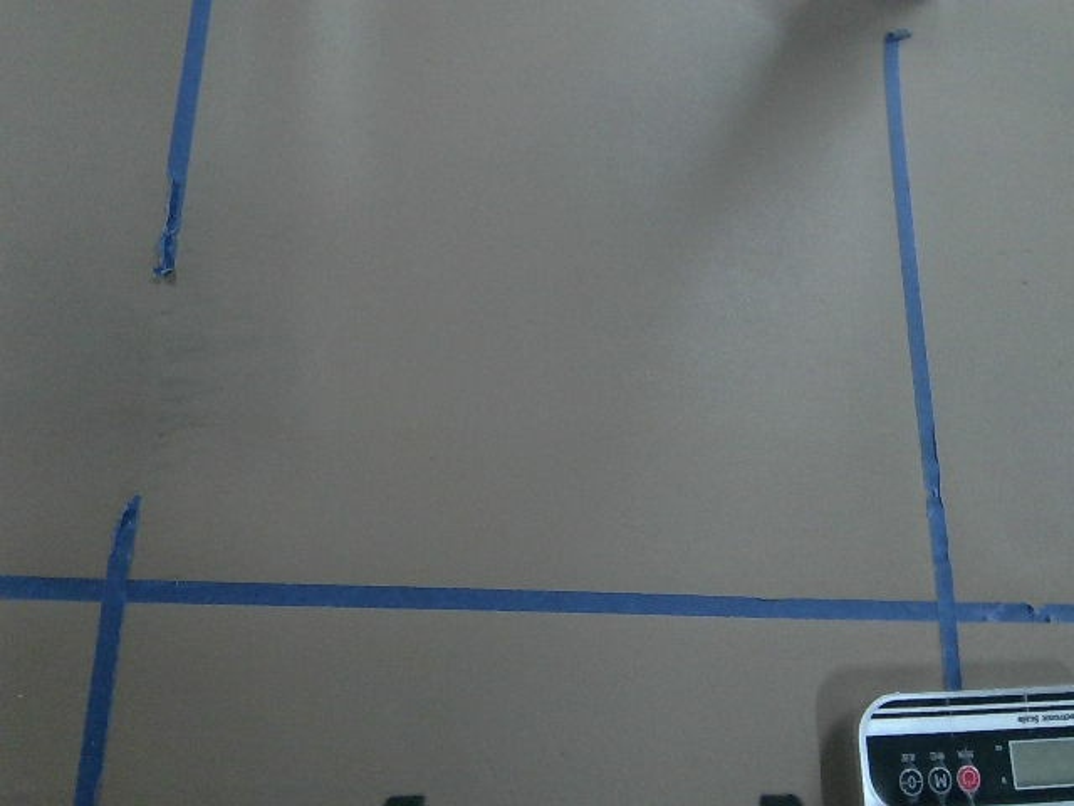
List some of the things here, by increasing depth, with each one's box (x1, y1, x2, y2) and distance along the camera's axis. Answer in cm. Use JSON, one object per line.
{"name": "blue tape strip", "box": [0, 576, 1074, 623], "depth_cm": 34.2}
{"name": "blue tape strip", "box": [74, 497, 141, 806], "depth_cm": 34.7}
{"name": "white digital scale", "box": [859, 687, 1074, 806], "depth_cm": 37.0}
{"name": "blue tape strip", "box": [154, 0, 211, 279], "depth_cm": 40.7}

